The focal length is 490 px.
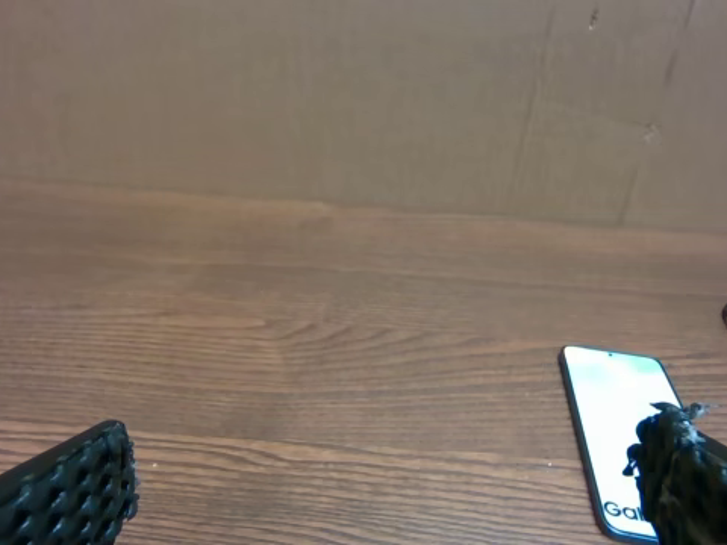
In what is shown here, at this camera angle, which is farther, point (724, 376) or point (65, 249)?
point (65, 249)

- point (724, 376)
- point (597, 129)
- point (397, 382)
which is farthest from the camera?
point (597, 129)

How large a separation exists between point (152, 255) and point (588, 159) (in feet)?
1.652

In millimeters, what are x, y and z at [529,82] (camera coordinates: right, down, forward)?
(187, -214, 549)

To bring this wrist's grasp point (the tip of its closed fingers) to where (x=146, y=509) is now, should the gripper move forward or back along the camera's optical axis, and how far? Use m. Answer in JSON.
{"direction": "forward", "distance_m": 0.163}

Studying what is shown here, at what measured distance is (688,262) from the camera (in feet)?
1.780

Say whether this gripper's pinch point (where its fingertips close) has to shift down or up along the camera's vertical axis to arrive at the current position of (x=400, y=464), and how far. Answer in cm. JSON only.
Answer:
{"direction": "down", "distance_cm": 8.0}

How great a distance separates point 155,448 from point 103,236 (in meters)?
0.301

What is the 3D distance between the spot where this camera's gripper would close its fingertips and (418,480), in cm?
20.9

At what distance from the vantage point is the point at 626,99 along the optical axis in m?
0.552

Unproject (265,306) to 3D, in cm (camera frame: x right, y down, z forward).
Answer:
(-8.4, 2.9, 42.5)

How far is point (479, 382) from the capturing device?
35.6 centimetres

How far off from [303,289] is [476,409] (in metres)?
0.191

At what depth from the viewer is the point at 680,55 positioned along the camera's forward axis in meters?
0.528

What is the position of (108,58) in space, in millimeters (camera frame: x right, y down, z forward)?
(-289, -243, 559)

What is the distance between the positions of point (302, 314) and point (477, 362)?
0.149m

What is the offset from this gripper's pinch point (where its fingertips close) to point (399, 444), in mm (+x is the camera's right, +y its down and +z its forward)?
(21, 73, 209)

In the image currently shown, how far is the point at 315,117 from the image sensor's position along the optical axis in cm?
57.9

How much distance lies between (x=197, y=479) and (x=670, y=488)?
0.848ft

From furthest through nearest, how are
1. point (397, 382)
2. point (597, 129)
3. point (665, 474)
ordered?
point (597, 129) > point (397, 382) > point (665, 474)

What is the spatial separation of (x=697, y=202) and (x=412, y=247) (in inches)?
14.83

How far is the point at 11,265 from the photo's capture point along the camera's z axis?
45.6 centimetres

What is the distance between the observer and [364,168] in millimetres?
605

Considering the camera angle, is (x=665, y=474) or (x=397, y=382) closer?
(x=665, y=474)

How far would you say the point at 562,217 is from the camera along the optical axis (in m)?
0.622

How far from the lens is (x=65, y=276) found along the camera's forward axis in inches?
17.58

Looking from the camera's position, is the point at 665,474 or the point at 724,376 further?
the point at 724,376
